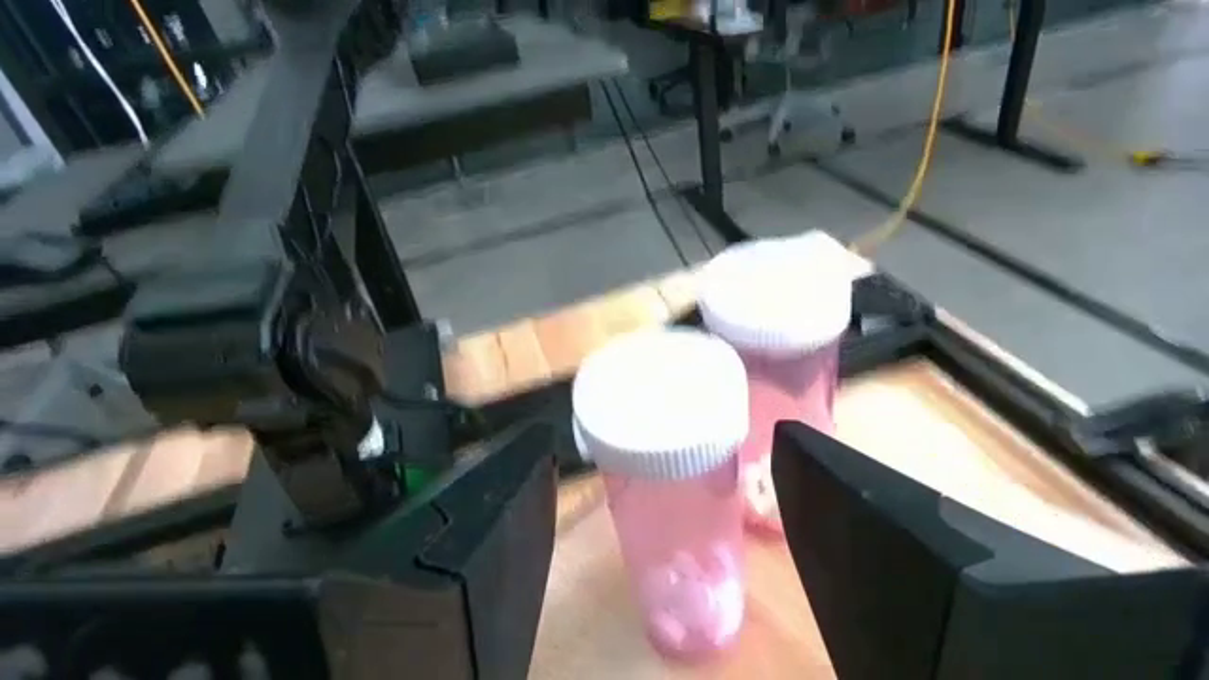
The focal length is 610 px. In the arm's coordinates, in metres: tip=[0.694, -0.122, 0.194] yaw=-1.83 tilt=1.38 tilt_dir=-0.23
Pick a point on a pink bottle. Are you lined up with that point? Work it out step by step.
Pink bottle: pixel (665, 495)
Going straight down, the gripper lands at: (676, 443)
Gap right in the image ≈ -0.002 m
Gap up in the image ≈ -0.018 m
Image right, in the arm's axes = (cos(yaw), sin(yaw)) = (cos(-1.83), sin(-1.83)) = (-0.256, -0.967)
Image up, in the arm's axes = (-sin(yaw), cos(yaw)) = (0.967, -0.256)
Move = gap right * image right + gap up * image up = -0.002 * (-0.256, -0.967) + (-0.018) * (0.967, -0.256) = (-0.017, 0.007) m
Target = tip + move = (0.694, -0.122) + (-0.017, 0.007) = (0.677, -0.115) m
Distance to move = sqrt((-0.017)^2 + 0.007^2) = 0.018 m
Lined up (within 0.02 m)? 0.018 < 0.02, so yes
